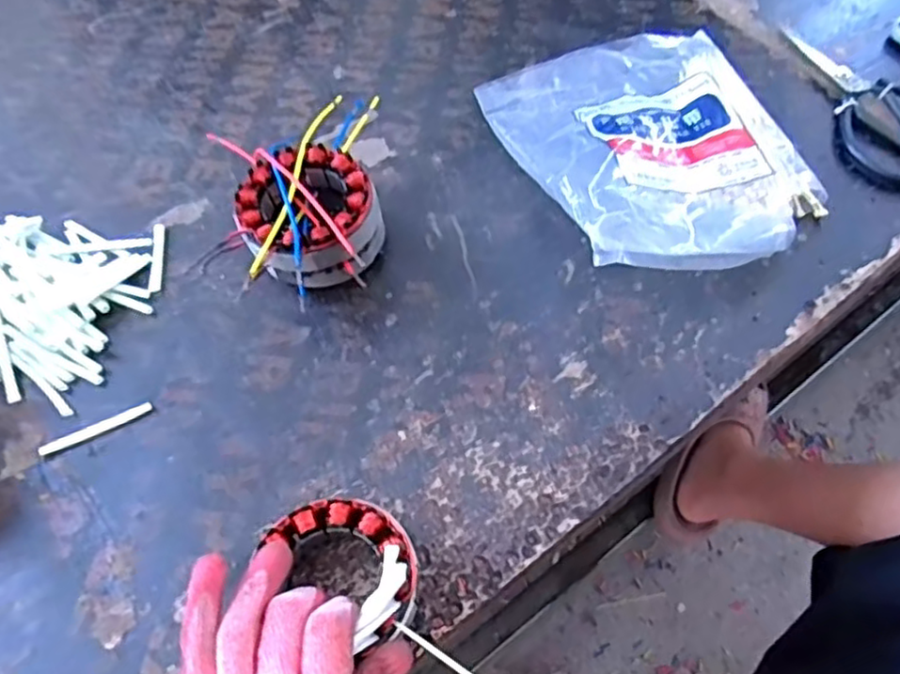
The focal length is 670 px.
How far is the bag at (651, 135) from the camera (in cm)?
49.2
